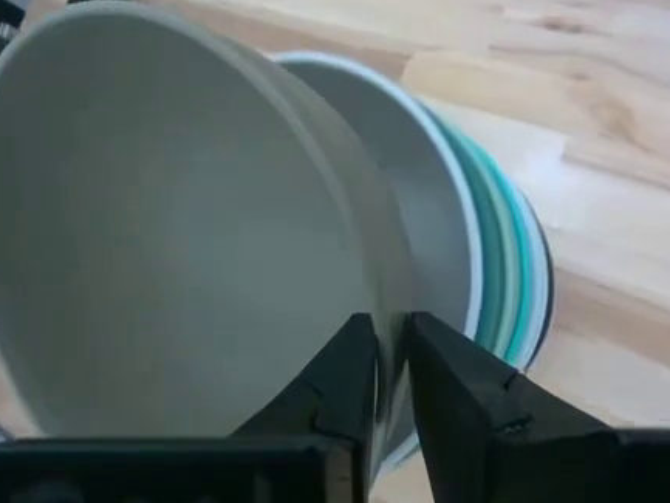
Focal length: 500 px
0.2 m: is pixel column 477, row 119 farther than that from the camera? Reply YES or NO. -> YES.
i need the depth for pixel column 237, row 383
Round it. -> 17 cm from the camera.
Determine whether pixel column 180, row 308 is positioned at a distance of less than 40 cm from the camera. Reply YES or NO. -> YES.
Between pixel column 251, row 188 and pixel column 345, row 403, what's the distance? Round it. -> Looks like 10 cm.
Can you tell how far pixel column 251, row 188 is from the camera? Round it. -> Approximately 15 cm.
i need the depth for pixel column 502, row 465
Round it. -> Looks like 6 cm.
